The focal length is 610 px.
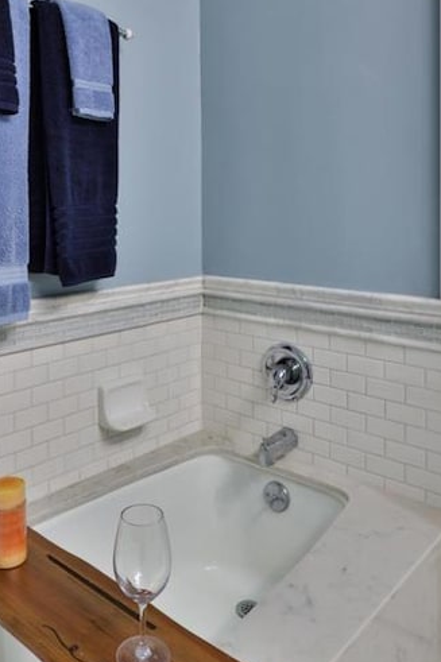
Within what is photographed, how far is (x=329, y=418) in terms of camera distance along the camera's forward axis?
1.82 metres

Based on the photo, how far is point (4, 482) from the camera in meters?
1.32

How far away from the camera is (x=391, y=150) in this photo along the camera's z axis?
62.1 inches

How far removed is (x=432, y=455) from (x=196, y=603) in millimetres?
764

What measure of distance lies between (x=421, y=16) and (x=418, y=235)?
0.54 meters

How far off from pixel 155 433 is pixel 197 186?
800 millimetres

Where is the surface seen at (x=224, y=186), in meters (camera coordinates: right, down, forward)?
(0.01, -0.47, 1.93)

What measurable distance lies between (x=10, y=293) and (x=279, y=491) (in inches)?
38.0

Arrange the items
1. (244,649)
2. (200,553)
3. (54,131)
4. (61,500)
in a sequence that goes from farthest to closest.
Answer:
(200,553)
(61,500)
(54,131)
(244,649)

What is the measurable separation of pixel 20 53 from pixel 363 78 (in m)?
0.89

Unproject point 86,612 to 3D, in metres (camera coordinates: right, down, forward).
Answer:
(-0.25, 0.50, 1.18)

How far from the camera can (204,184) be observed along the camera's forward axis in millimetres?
1985

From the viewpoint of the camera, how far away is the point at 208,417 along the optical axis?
212 cm

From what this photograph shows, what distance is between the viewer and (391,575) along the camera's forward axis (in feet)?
4.65

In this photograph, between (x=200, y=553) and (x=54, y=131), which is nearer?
(x=54, y=131)

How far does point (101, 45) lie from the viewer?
55.4 inches

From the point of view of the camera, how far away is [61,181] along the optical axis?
140 cm

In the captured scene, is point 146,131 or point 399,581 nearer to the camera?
point 399,581

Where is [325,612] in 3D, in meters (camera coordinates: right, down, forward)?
(0.18, 0.51, 1.28)

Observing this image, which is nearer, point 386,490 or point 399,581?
point 399,581

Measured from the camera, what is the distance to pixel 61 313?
159 centimetres

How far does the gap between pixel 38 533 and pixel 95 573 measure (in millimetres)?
259

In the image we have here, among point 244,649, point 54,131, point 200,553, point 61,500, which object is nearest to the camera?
point 244,649
